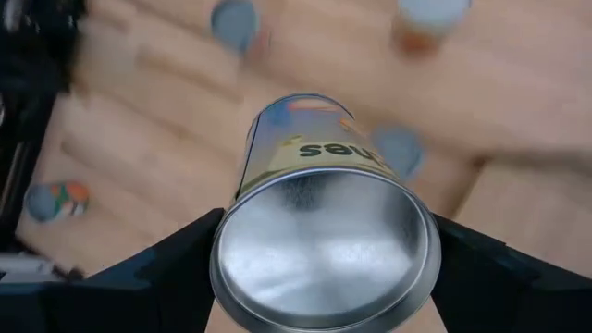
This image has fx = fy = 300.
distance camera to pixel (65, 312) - 3.8 centimetres.
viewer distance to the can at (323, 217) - 10.1 centimetres.
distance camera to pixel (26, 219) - 55.7 centimetres.
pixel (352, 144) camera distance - 11.1 centimetres.
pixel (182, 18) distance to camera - 45.4 centimetres.
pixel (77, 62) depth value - 51.0 centimetres.
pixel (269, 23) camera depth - 42.0 centimetres.
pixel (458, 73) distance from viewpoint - 36.3 centimetres.
